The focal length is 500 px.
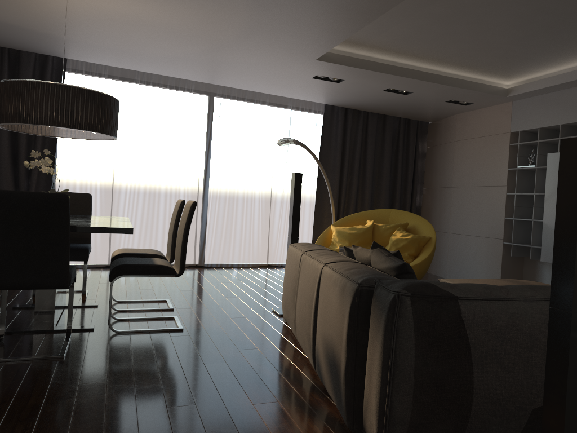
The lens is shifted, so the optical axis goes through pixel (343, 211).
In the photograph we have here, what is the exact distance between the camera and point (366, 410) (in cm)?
203

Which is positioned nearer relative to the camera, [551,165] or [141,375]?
[141,375]

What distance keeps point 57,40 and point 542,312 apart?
5.28 metres

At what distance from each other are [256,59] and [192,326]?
291 cm

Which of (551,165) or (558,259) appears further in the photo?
(551,165)

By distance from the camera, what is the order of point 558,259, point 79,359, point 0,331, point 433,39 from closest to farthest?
point 558,259 < point 79,359 < point 0,331 < point 433,39

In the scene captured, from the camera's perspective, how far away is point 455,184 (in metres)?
7.45

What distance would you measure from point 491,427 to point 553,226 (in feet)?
14.0

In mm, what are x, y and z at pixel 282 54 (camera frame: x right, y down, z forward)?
(-616, -1600, 5066)

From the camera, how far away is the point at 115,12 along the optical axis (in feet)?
13.7

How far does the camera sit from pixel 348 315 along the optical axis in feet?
7.15

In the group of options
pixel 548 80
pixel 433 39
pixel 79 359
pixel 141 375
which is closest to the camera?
pixel 141 375

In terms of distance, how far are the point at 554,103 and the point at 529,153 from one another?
2.52 feet

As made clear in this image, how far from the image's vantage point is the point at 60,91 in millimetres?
3435

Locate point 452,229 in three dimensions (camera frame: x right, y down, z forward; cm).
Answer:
(164, 27, 745)

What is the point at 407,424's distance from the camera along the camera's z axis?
73.8 inches

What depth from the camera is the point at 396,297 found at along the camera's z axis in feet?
6.15

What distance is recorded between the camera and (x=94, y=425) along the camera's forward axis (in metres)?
2.09

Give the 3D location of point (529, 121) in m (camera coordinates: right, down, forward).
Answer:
(2.32, -1.12, 6.15)

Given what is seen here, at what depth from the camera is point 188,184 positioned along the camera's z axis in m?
6.93

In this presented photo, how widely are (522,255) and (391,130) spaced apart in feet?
9.72

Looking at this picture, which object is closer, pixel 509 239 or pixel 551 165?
pixel 551 165

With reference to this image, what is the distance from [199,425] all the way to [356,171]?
5.94 m
